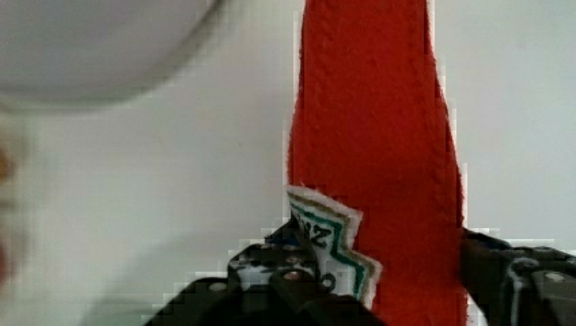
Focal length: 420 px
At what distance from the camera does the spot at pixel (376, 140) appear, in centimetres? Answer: Roughly 14.2 centimetres.
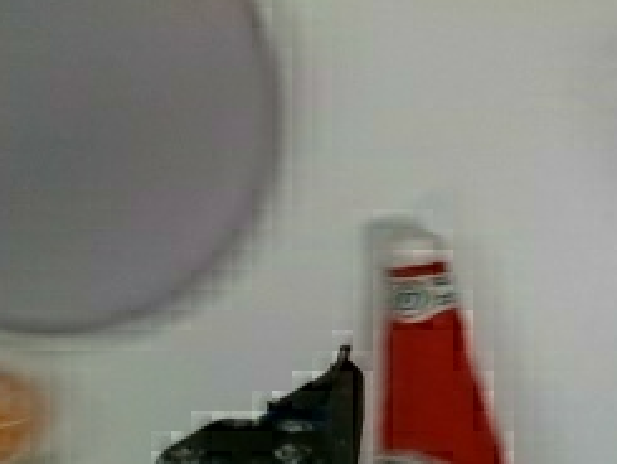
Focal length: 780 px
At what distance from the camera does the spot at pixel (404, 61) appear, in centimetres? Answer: Roughly 42.4 centimetres.
